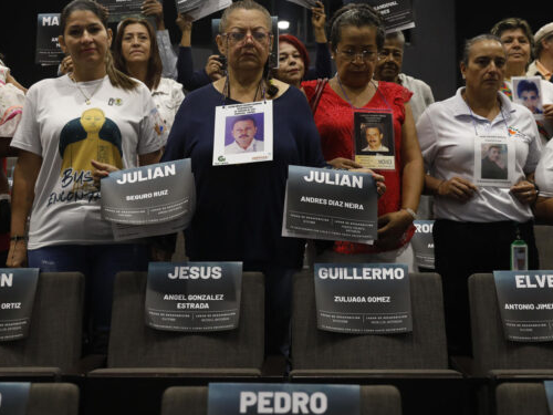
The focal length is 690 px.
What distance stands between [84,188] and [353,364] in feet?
3.14

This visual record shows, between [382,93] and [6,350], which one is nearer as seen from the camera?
[6,350]

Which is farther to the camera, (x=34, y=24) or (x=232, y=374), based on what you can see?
(x=34, y=24)

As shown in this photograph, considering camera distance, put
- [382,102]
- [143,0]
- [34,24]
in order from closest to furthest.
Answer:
[382,102] < [143,0] < [34,24]

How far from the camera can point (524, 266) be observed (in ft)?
7.60

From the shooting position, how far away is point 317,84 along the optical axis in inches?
94.6

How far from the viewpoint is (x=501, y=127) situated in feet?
8.03

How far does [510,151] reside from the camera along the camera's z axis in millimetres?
2399

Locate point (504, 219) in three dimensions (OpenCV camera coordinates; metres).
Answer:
(0.78, 0.04, 2.35)

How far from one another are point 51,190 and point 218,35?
0.72 m

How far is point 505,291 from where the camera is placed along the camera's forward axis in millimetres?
1853

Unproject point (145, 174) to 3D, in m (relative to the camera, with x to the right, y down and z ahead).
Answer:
(-0.36, -0.09, 1.90)

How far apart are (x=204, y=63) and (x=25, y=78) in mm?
1898

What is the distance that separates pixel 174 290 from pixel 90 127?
62 centimetres

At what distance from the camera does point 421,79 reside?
6.85 m

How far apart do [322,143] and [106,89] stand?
0.74 metres

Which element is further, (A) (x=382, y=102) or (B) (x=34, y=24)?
(B) (x=34, y=24)

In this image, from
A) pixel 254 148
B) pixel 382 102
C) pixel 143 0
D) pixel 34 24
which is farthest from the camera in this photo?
pixel 34 24

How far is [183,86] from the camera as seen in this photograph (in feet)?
11.1

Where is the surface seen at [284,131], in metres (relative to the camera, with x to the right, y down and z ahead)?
(0.02, -0.23, 2.03)

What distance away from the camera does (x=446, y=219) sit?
7.92 ft

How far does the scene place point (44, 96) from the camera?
220 centimetres

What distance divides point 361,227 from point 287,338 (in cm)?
41
